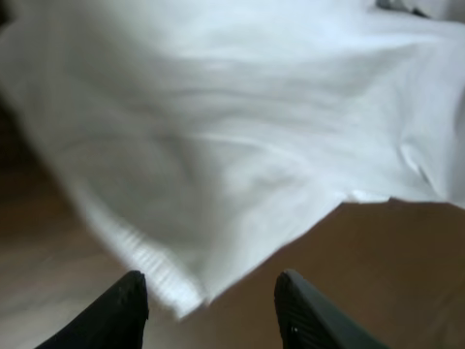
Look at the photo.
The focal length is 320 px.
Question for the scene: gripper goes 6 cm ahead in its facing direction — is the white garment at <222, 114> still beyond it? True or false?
True
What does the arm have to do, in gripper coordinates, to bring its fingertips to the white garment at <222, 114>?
Right 0.6 cm, up 3.0 cm and forward 8.4 cm
